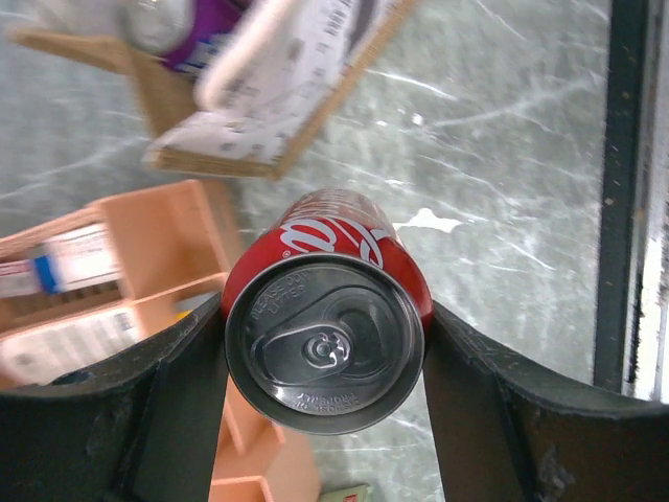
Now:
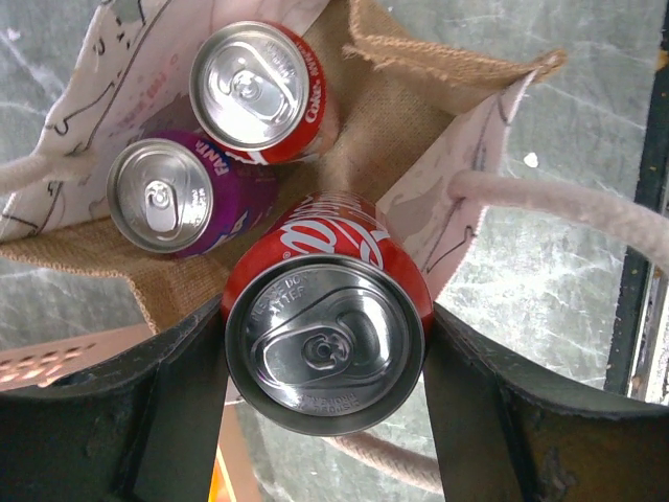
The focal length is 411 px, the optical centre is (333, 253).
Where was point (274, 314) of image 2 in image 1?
moved
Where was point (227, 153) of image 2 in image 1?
out of view
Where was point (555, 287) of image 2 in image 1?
[536, 113]
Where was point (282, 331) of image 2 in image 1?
moved
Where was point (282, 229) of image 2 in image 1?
on the gripper
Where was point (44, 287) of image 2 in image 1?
[98, 172]
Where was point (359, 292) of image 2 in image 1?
moved
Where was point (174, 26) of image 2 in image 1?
out of view
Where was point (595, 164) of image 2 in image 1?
out of view
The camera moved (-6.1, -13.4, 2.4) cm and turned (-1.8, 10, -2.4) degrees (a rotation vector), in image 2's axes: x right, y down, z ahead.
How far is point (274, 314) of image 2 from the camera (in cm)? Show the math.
Same point in image 1: it moved, so can't triangulate
Estimated depth ≈ 10.9 cm
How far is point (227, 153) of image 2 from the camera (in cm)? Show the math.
Same point in image 1: out of view, so can't triangulate
Estimated depth ≈ 19.5 cm
